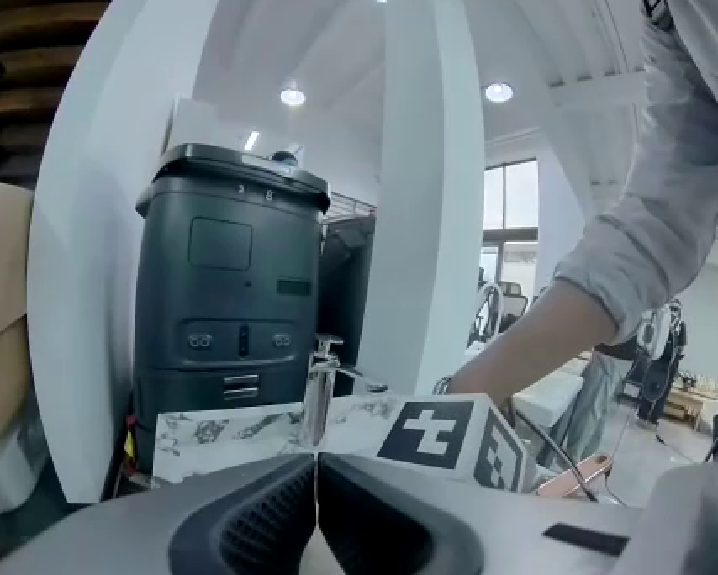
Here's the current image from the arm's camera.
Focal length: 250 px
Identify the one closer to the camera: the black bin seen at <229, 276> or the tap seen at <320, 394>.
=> the tap
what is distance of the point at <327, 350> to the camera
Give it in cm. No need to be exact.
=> 35 centimetres
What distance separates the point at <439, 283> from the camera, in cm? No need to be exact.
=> 63 centimetres
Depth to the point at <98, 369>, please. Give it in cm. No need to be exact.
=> 48 centimetres
